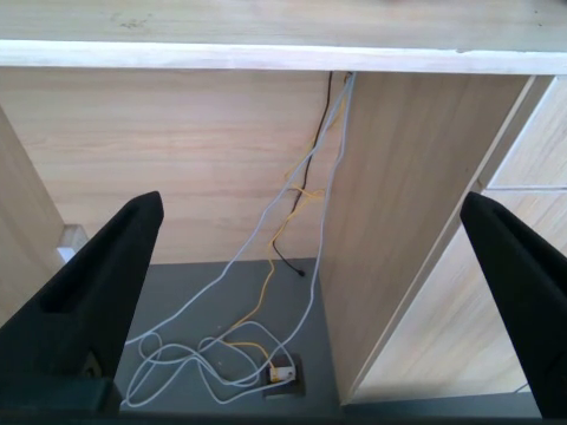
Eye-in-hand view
Q1. Along the viewing direction, how far away is point (234,226) in cm? Format: JSON
A1. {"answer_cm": 117.1}

Q2. In this picture, how far from the camera is point (38,243) in cm? Format: JSON
A2. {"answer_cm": 95.6}

Q3. What distance separates point (415,201) from the camera in cm? Format: JSON
A3. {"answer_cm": 57.0}

